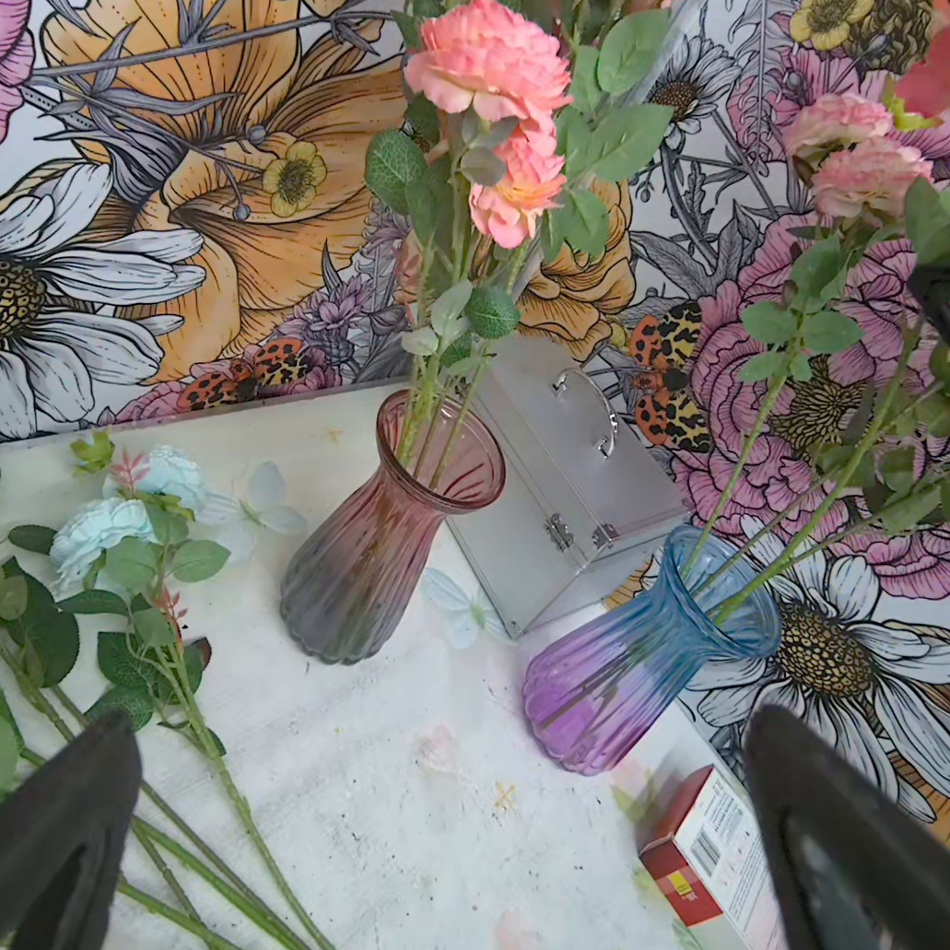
How far must the end effector move forward until its tips are level with the pale blue bloom at pixel x=116, y=519? (in centimeters) Round it. 30
How far do I need to slide sideways to line up with the pale blue bloom at pixel x=116, y=519? (in centimeters) Round it. Count right as positive. -24
